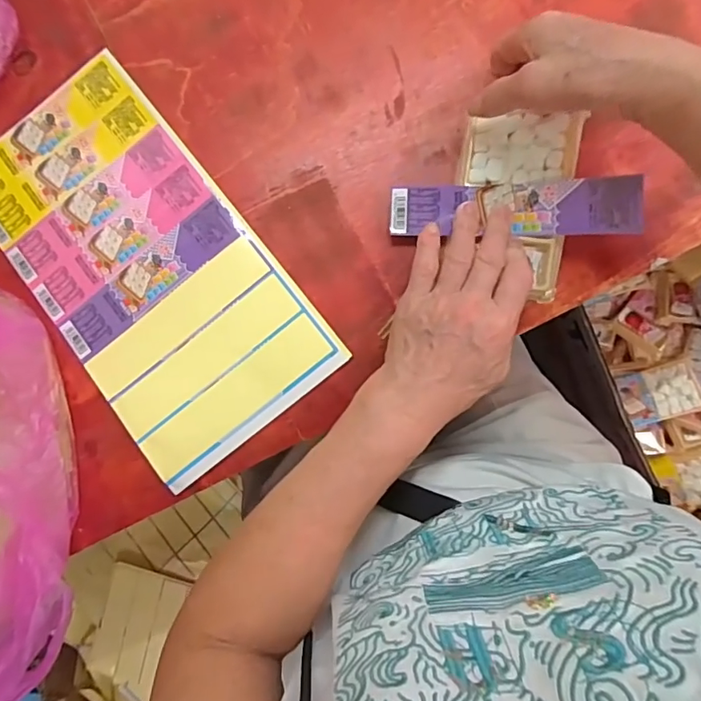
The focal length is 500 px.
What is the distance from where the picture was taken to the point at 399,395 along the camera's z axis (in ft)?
1.109

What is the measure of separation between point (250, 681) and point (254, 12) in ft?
1.572

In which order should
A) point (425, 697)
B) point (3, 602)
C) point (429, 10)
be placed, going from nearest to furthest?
point (425, 697) → point (3, 602) → point (429, 10)

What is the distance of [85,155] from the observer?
1.327ft

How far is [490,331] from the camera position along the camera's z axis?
0.334 m

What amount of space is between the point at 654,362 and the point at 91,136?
2.486ft

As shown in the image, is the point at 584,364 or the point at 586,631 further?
the point at 584,364

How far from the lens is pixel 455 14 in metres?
0.390

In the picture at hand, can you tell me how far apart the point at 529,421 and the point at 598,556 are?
23.7cm

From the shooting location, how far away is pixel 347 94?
39.2 centimetres

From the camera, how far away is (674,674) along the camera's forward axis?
0.663 ft

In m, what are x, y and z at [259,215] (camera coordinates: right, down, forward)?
(-0.074, -0.109, 0.393)

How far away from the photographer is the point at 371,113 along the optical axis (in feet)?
1.286

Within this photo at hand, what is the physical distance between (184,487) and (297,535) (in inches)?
4.82

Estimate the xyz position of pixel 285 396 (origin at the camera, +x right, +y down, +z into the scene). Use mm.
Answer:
(-52, 35, 391)

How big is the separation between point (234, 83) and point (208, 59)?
3.2 cm

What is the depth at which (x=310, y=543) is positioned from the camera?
319mm

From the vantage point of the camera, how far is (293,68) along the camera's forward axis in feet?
1.291

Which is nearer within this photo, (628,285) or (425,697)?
(425,697)

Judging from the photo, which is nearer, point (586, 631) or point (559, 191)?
point (586, 631)

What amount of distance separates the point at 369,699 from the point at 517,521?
0.485 feet

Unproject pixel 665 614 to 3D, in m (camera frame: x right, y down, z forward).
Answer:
(0.126, 0.106, 0.223)

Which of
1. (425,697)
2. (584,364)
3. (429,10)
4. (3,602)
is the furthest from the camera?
(584,364)
